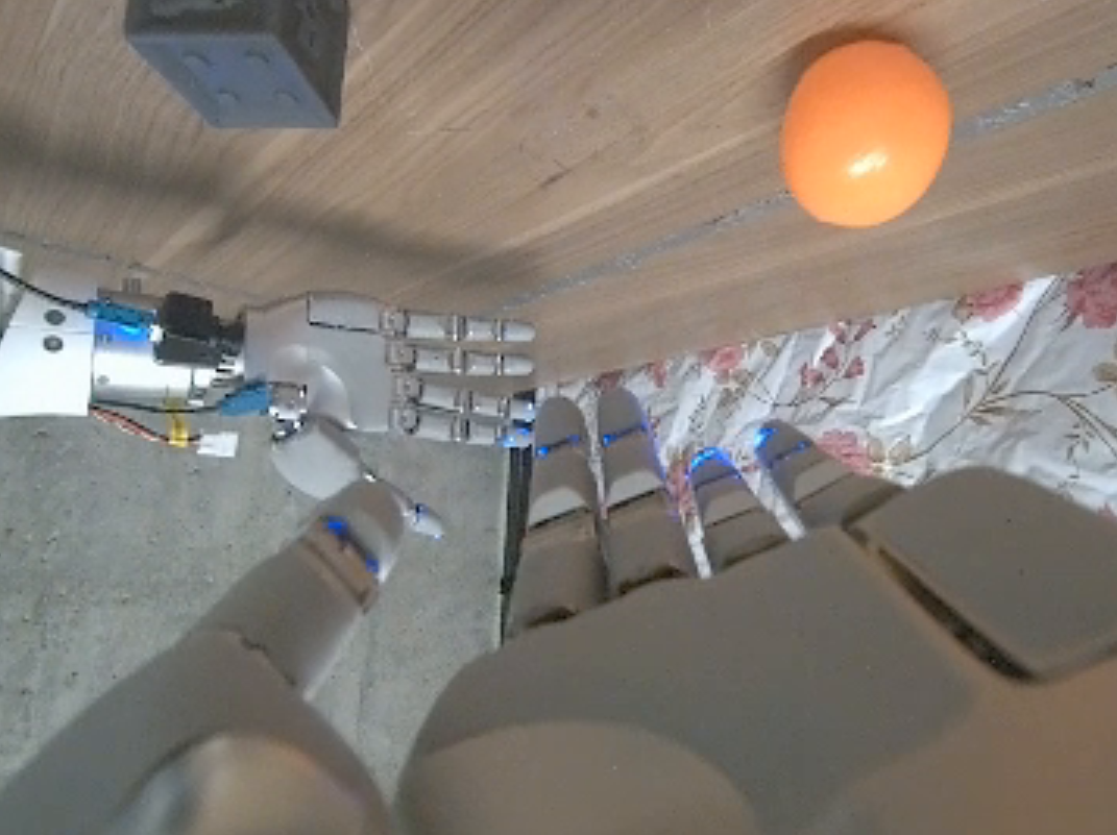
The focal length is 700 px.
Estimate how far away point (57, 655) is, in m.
0.714
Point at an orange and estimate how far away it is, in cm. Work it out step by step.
Location: (865, 132)
Opposite edges: (780, 132), (949, 132)
Apparent size = 949 - 780 = 169 px
Real size ≈ 7.2 cm
Depth = focal length × real size / apparent size = 700 × 7.2 / 169 = 29.8 cm
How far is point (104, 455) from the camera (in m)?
0.760
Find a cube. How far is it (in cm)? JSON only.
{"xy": [242, 10], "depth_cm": 24.7}
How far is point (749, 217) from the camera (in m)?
0.492
